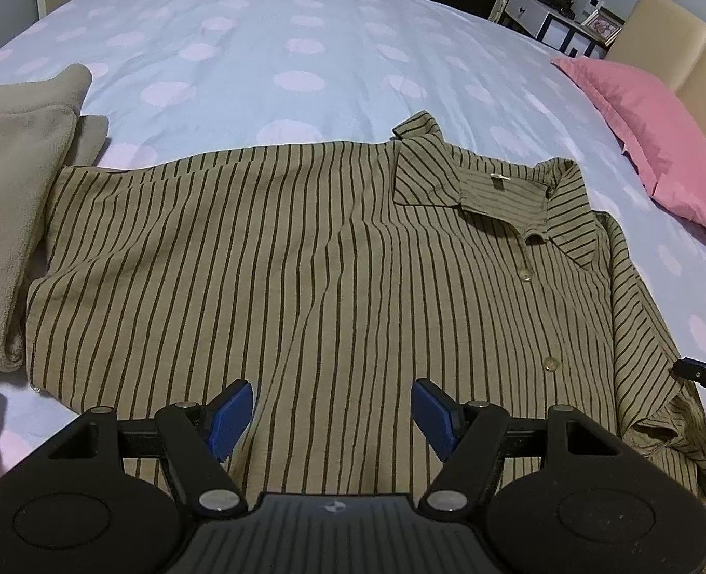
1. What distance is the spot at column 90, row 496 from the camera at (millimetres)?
Approximately 49 mm.
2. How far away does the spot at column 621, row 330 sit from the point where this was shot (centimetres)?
Roughly 33.8 cm.
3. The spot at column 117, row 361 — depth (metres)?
It's roughly 0.201 m from the lens.
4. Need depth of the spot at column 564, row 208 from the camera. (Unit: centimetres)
40.1 cm or so.
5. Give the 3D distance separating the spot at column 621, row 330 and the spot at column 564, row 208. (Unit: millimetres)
Estimated: 155 mm.
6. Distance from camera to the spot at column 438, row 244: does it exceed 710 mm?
no
